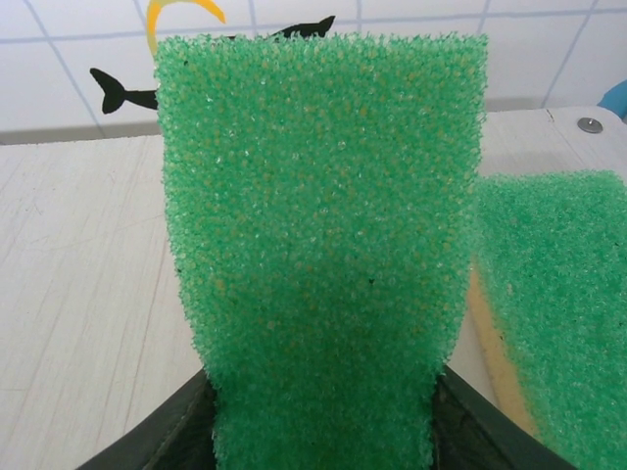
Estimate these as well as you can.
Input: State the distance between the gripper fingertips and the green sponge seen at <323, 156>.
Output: About 57 mm.
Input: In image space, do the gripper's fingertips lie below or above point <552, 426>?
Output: Above.
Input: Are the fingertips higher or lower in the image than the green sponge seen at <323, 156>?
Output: Lower.
